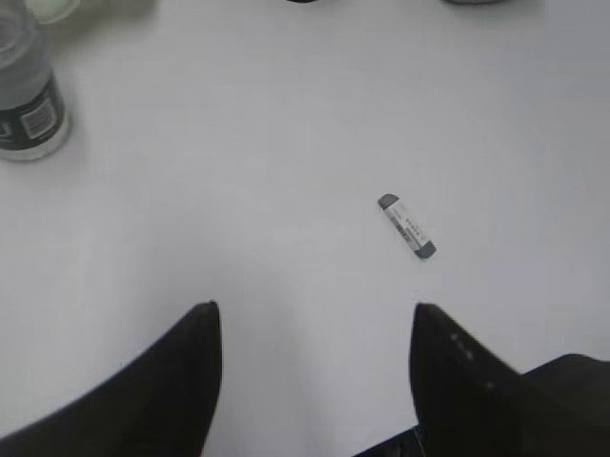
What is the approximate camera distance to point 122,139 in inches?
14.25

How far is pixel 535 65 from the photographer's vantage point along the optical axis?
528 mm

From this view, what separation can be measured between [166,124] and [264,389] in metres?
0.218

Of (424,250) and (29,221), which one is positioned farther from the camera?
(424,250)

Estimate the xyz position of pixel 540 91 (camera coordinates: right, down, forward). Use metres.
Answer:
(0.258, -0.131, 0.518)

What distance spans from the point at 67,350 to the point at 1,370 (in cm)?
3.8

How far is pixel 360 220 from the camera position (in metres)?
0.405

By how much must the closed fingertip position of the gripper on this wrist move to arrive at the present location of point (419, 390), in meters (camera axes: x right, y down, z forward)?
(0.025, 0.011, -0.009)

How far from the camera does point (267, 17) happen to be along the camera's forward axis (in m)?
0.437

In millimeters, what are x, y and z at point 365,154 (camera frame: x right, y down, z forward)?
(55, -52, 425)

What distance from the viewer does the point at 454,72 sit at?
1.601ft

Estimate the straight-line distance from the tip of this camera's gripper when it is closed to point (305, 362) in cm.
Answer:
24.9

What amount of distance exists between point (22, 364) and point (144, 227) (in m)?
0.115

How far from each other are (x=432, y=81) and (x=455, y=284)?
0.205 m

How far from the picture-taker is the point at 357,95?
44.2 cm

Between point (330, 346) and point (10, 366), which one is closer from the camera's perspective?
point (10, 366)

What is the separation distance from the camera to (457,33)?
0.506 meters

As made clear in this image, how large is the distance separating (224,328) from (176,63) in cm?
22.2

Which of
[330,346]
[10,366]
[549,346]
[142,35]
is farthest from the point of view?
[549,346]

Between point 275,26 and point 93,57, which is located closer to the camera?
point 93,57

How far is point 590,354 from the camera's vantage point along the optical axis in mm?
436

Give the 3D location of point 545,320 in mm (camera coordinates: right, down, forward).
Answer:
(219, 100, 432)

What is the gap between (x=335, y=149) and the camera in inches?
16.45

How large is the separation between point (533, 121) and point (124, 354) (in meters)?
0.450

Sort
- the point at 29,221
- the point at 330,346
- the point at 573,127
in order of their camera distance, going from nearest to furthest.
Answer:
the point at 29,221, the point at 330,346, the point at 573,127

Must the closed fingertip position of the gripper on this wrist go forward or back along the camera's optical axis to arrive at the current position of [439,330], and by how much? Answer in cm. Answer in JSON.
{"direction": "back", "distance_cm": 2.0}

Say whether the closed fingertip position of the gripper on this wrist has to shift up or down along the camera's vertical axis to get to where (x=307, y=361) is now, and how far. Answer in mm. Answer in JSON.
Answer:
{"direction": "down", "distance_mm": 82}
